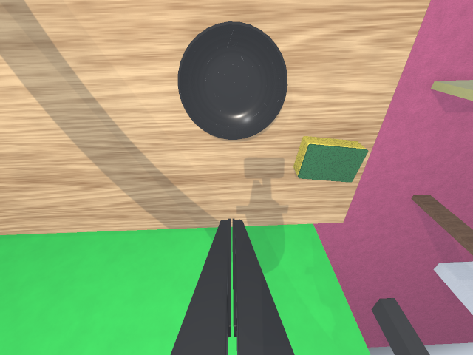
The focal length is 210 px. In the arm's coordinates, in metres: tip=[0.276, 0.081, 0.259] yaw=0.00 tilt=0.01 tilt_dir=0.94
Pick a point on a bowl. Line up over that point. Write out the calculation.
Bowl: pixel (232, 80)
Where the gripper would land: (229, 81)
Offset right in the picture ≈ 0.005 m
Offset up in the picture ≈ 0.001 m
Picture right, in the arm's axes = (cos(yaw), sin(yaw)) = (cos(0.00), sin(0.00)) = (1.000, 0.000)
Picture up, in the arm's axes = (-sin(yaw), cos(yaw)) = (0.000, 1.000)
Move = offset right · picture right + offset up · picture up = 0.005 · (1.000, 0.000) + 0.001 · (0.000, 1.000) = (0.005, 0.001) m
Target = tip + move = (0.276, 0.081) + (0.005, 0.001) = (0.281, 0.082) m
Length of the move = √(0.005² + 0.001²) = 0.005 m
Lined up before the move (within 0.02 m)? 0.005 < 0.02, so yes
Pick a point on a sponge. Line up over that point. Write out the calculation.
Sponge: pixel (329, 159)
Where the gripper would land: (229, 81)
Offset right in the picture ≈ 0.177 m
Offset up in the picture ≈ -0.119 m
Picture right, in the arm's axes = (cos(yaw), sin(yaw)) = (cos(0.00), sin(0.00)) = (1.000, 0.000)
Picture up, in the arm's axes = (-sin(yaw), cos(yaw)) = (0.000, 1.000)
Move = offset right · picture right + offset up · picture up = 0.177 · (1.000, 0.000) + (-0.119) · (0.000, 1.000) = (0.177, -0.119) m
Target = tip + move = (0.276, 0.081) + (0.177, -0.119) = (0.453, -0.038) m
Length of the move = √(0.177² + (-0.119)²) = 0.213 m
Lined up before the move (within 0.02 m)? 0.213 ≥ 0.02, so no
